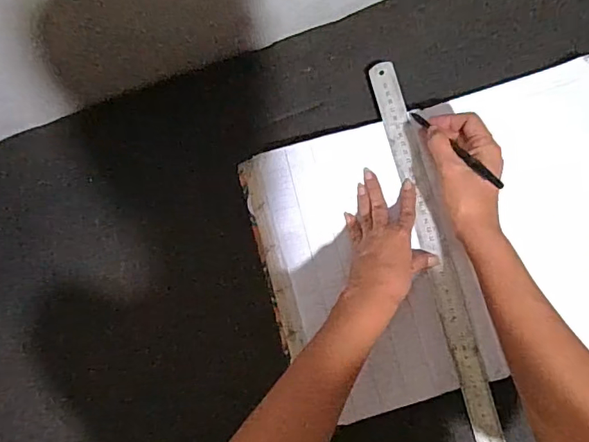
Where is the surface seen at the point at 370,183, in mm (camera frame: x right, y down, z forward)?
(85, -41, 537)

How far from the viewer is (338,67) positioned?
0.600m

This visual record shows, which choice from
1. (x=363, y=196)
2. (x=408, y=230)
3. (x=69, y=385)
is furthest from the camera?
(x=69, y=385)

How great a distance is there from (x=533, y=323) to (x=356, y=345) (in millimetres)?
141

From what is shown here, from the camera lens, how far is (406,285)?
1.472ft

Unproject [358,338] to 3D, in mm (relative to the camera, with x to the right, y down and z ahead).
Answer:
(52, 96, 394)

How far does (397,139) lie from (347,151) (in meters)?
0.058

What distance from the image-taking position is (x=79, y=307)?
0.621m

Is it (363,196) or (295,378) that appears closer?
(295,378)

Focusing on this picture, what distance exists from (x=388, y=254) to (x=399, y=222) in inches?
2.02

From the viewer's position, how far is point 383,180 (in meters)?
0.544

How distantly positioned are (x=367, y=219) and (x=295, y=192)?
0.085m

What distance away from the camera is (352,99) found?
1.993 feet

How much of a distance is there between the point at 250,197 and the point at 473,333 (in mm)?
286

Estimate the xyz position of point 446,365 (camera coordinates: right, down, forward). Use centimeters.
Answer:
(16.2, 15.4, 50.9)

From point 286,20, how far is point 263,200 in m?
0.212

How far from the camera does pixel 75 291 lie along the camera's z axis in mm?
622

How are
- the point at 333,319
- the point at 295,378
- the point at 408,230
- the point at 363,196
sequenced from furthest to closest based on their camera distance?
the point at 363,196
the point at 408,230
the point at 333,319
the point at 295,378

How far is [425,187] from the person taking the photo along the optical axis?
53.2cm

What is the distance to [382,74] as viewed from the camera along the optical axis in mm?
554

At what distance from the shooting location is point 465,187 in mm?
440

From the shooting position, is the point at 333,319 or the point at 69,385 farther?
the point at 69,385

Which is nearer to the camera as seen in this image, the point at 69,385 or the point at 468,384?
the point at 468,384
